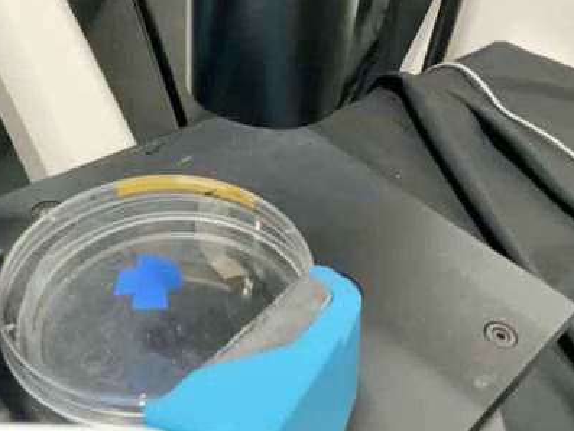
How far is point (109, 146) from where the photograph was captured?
0.990ft

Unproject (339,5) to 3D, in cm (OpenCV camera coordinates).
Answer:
(1.3, -5.4, 16.3)

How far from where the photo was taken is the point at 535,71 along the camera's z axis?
34.03 inches

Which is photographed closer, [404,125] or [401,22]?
[404,125]

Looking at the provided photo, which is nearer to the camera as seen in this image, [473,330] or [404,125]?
[473,330]

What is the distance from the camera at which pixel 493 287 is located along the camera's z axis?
252mm

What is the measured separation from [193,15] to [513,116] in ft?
2.126

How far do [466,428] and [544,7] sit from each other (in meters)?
0.841

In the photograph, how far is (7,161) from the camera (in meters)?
0.949

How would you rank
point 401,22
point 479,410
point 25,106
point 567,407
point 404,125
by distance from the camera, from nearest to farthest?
point 479,410 < point 25,106 < point 567,407 < point 404,125 < point 401,22

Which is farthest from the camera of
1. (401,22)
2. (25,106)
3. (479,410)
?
(401,22)

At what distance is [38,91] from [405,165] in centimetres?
43.8

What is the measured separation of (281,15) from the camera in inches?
6.24

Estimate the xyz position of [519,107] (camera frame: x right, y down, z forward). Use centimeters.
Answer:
(29.3, -13.6, 77.7)

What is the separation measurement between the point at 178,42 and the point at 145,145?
723 millimetres

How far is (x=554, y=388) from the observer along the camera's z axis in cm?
44.6

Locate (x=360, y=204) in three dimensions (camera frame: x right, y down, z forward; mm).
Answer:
(33, -5, 284)

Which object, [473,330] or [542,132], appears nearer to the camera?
[473,330]

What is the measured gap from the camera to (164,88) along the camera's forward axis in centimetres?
67.6

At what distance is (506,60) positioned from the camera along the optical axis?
885 mm

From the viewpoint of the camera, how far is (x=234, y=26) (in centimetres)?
16.2

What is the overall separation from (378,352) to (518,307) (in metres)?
0.064

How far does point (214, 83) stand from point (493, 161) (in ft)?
1.816
